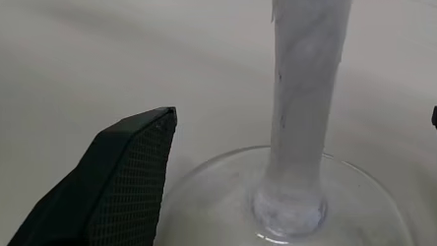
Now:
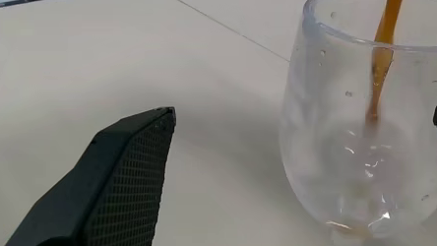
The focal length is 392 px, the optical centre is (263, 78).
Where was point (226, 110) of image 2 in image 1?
[112, 1]
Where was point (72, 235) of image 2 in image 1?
on the gripper
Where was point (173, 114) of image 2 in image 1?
on the gripper
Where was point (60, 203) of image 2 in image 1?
on the gripper
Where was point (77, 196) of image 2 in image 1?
on the gripper
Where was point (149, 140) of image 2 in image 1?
on the gripper
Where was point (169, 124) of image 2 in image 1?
on the gripper
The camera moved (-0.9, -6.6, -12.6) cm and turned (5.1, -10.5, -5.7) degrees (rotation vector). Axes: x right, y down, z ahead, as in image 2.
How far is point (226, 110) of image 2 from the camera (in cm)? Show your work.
Match in image 1: (112, 1)
Lens distortion: small
With the camera's turn undone = (112, 1) rotated by (-5.1, 10.5, 5.7) degrees = (197, 29)
Shift in y = 29 - 110 = -81 px
Pixels from centre = 29 - 78 = -49 px
Depth = (focal length × move down - pixels from centre × move ahead) / shift = (392 × (-6.6) - (-49) × (-12.6)) / (-81) = (-2587.2 - 617.4) / (-81) = -3204.6 / (-81) = 39.6 cm
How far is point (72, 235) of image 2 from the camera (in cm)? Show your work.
Match in image 1: it moves with the camera, so can't triangulate
Estimated depth ≈ 5.6 cm
